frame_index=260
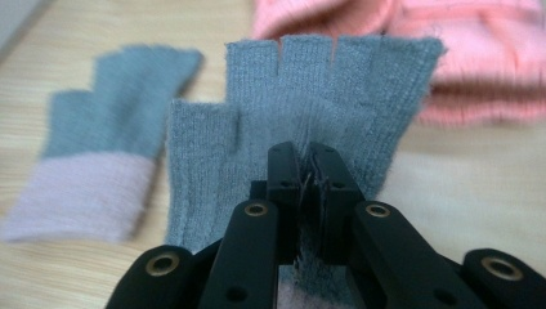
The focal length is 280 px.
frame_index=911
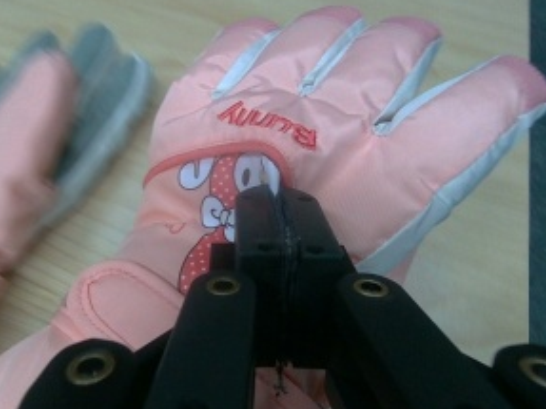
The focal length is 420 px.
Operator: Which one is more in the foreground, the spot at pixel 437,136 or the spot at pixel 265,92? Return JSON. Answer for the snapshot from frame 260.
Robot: {"result": "spot at pixel 265,92"}
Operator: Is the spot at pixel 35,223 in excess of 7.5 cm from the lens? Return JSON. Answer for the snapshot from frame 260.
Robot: {"result": true}
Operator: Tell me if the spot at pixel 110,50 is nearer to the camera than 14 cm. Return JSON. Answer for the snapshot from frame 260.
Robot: {"result": false}
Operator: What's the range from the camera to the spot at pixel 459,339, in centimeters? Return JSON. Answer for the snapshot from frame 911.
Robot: {"result_cm": 20.4}
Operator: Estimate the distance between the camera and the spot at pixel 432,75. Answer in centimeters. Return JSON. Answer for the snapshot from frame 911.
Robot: {"result_cm": 29.6}
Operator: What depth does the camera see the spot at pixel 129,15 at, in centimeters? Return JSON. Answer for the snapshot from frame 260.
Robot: {"result_cm": 26.8}
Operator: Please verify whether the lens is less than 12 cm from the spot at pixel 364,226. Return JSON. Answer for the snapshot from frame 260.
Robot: {"result": true}
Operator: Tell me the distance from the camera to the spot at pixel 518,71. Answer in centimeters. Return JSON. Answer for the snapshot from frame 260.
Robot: {"result_cm": 12.9}
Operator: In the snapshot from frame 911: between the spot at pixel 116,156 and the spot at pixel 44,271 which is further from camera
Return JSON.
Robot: {"result": "spot at pixel 116,156"}
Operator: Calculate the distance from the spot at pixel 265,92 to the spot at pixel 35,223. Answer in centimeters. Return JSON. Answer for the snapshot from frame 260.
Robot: {"result_cm": 14.9}
